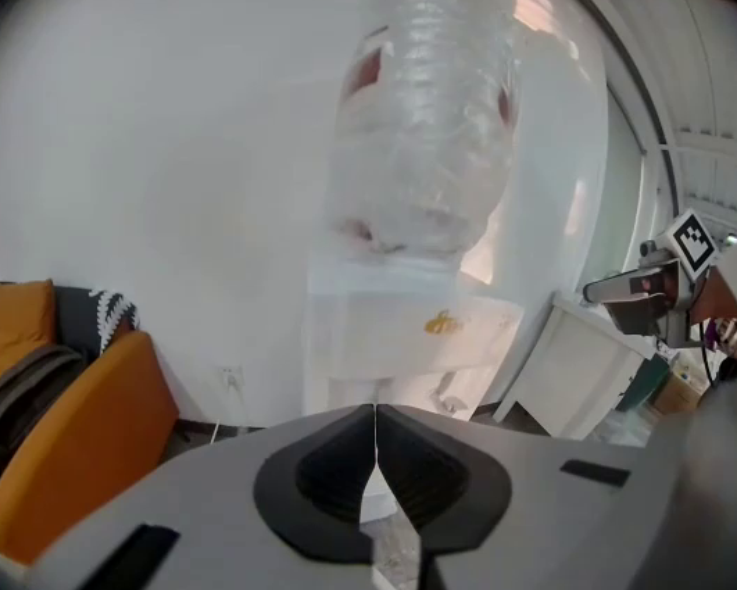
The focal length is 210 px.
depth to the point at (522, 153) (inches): 20.0
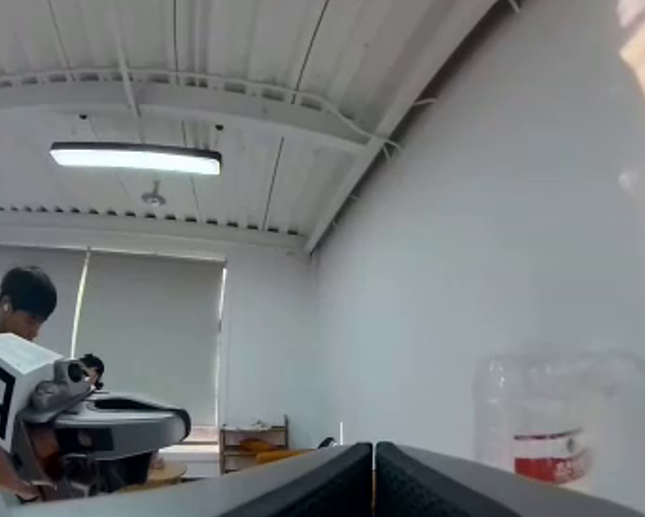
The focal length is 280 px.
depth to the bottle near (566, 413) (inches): 13.2
